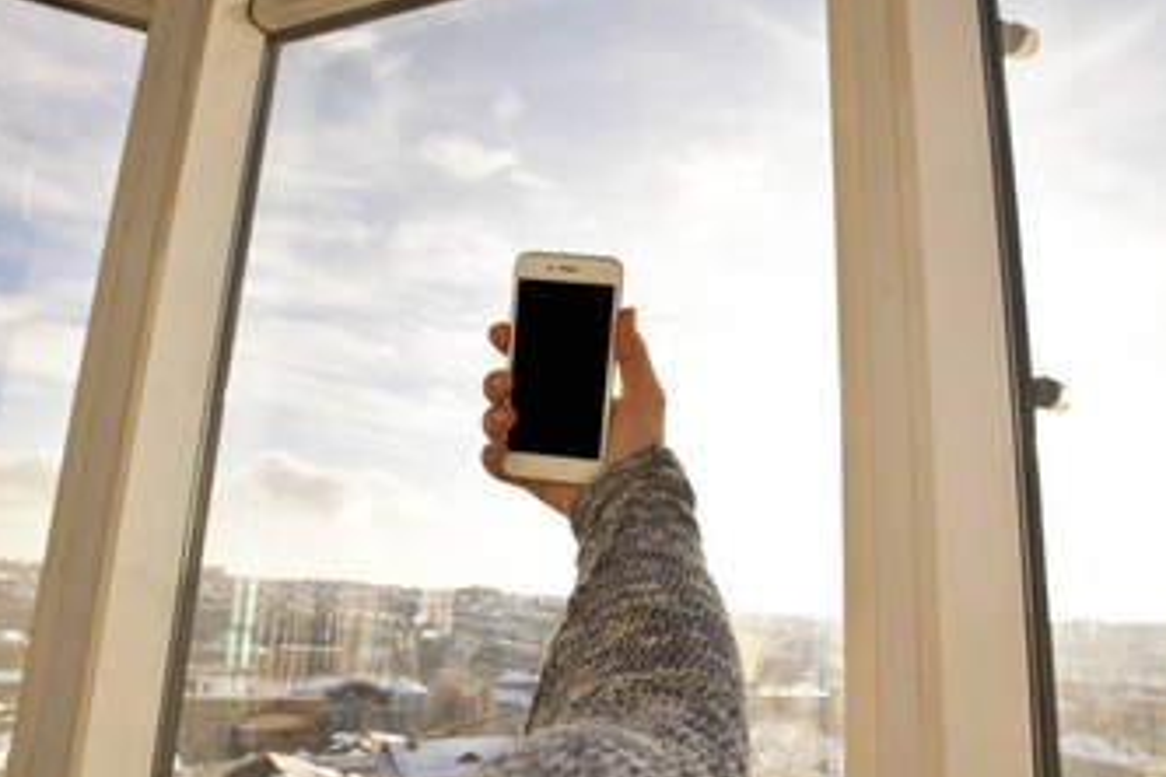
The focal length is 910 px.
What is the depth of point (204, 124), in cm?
77.5
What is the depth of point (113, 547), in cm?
71.0
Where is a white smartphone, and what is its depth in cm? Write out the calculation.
Location: (561, 365)
Edge pixels: (554, 477), (568, 253)
Apparent size = √((568 − 554)² + (477 − 253)²) = 224 px
Real size ≈ 13.6 cm
Distance from the camera = focal length × real size ÷ apparent size = 910 × 13.6 ÷ 224 = 55.2 cm
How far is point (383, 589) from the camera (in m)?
0.717
